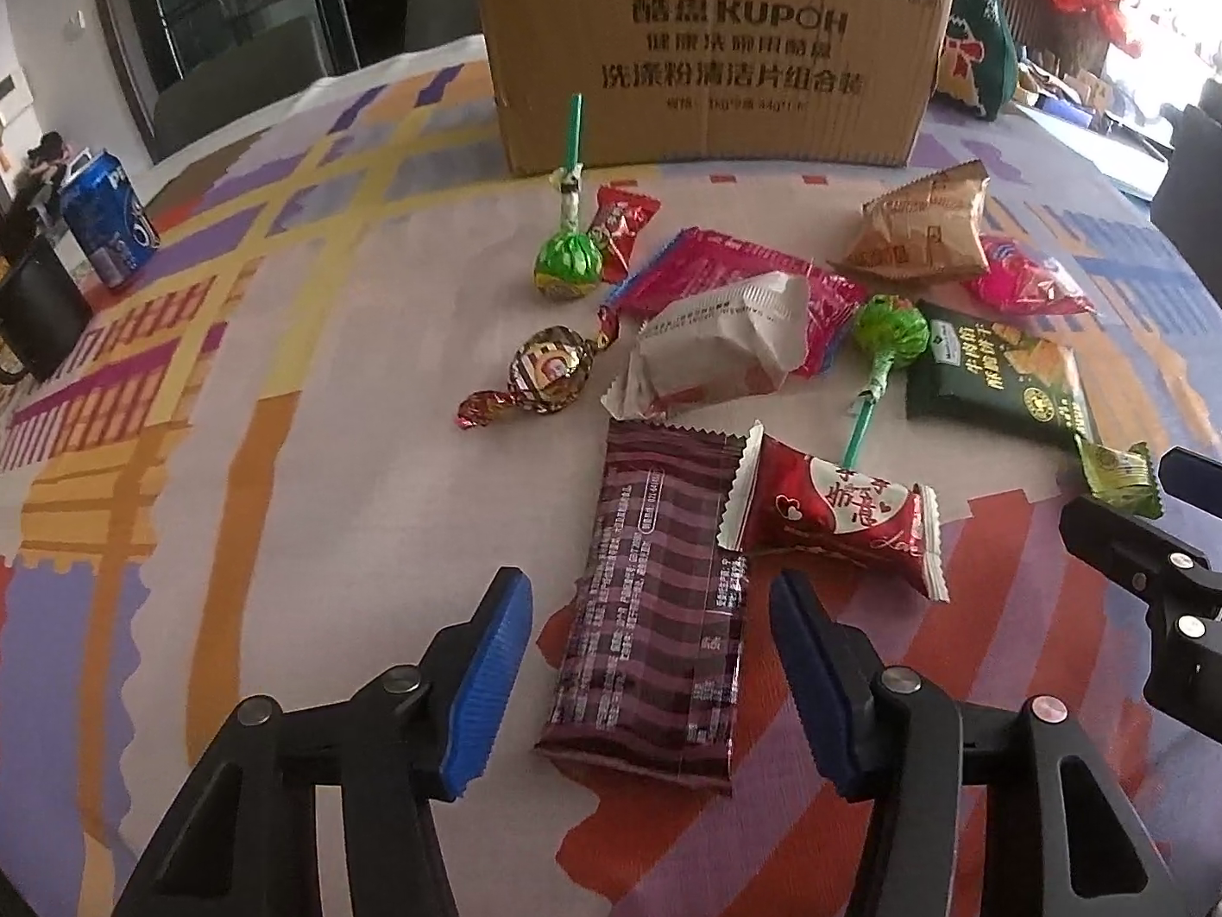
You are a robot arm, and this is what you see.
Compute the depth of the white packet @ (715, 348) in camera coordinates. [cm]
13.5 cm

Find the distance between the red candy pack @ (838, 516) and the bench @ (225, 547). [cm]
19.5 cm

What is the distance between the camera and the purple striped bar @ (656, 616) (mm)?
123 mm

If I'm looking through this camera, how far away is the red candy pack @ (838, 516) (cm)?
12.4 cm

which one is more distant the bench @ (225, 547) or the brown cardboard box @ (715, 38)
the brown cardboard box

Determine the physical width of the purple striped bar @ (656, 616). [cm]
4.2 cm

